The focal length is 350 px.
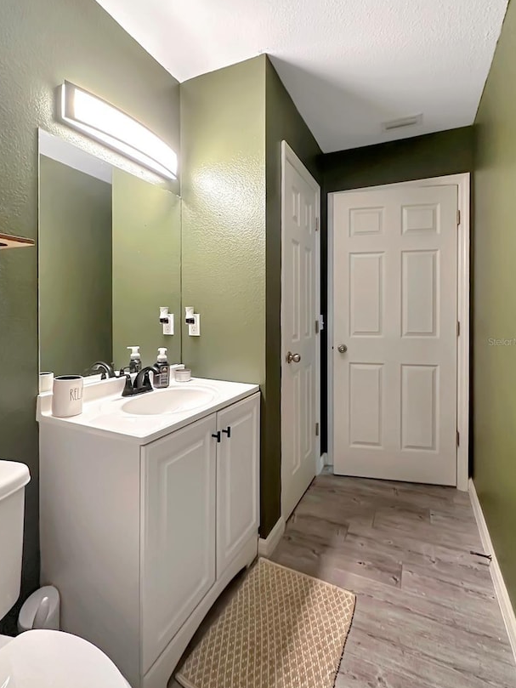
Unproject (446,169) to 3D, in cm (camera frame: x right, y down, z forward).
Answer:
(126, -117, 233)

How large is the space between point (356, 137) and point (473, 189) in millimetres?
839

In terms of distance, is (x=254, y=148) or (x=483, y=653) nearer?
(x=483, y=653)

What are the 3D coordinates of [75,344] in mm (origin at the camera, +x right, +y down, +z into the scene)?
(-727, 3, 1397)

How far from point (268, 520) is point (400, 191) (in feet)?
7.40

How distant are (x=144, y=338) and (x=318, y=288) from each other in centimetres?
135

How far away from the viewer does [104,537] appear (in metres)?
1.07

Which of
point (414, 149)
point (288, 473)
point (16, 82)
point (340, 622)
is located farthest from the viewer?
point (414, 149)

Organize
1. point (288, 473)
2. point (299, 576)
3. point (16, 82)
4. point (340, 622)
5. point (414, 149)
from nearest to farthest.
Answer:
point (16, 82) < point (340, 622) < point (299, 576) < point (288, 473) < point (414, 149)

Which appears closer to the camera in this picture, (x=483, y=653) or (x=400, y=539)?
(x=483, y=653)

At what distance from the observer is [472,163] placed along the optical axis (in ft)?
7.44

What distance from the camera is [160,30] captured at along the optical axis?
1.51 meters

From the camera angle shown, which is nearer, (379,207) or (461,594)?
(461,594)

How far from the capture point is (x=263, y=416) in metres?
1.69

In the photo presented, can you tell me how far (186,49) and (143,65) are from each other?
0.70ft

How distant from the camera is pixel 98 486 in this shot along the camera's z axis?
107 centimetres

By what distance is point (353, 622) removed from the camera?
1336 mm

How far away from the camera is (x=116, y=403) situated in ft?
4.54

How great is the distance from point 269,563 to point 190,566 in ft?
1.90

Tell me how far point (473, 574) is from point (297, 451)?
3.32 feet

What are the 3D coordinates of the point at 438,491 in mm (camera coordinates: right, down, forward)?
(1210, 992, 2357)

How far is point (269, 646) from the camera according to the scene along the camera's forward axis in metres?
1.23

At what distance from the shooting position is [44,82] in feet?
3.93
